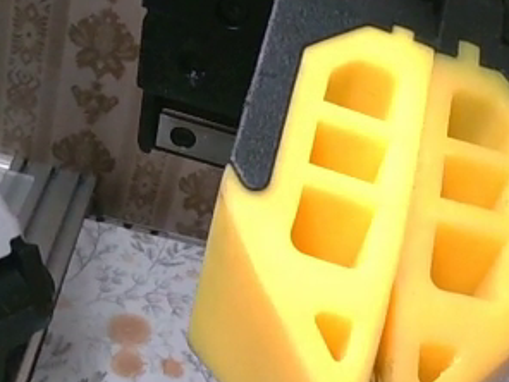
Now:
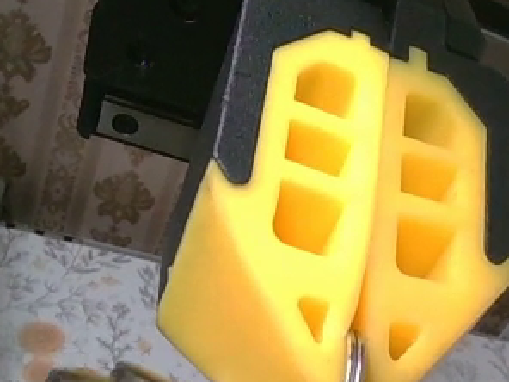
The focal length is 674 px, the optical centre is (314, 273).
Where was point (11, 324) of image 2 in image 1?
[100, 315]
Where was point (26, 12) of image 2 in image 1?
[116, 11]
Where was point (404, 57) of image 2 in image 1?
moved
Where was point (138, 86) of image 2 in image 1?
moved
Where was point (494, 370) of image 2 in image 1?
out of view
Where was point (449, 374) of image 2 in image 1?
out of view
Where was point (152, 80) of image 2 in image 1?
moved
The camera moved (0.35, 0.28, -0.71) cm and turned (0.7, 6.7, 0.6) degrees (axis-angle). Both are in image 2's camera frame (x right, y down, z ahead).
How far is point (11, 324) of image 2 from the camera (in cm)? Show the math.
Match in image 1: (100, 315)
Lens distortion: small
With the camera's turn undone = (100, 315) rotated by (-0.7, -6.7, -0.6) degrees = (10, 328)
Disparity in y = 328 − 324 = 4 px, too small to triangulate
Estimated depth ≈ 59.1 cm
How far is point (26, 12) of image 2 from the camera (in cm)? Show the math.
Match in image 1: (116, 11)
Lens distortion: small
With the camera's turn undone = (116, 11) rotated by (-0.7, -6.7, -0.6) degrees = (25, 12)
Disparity in x = 25 − 26 = -1 px, too small to triangulate
Estimated depth ≈ 61.9 cm
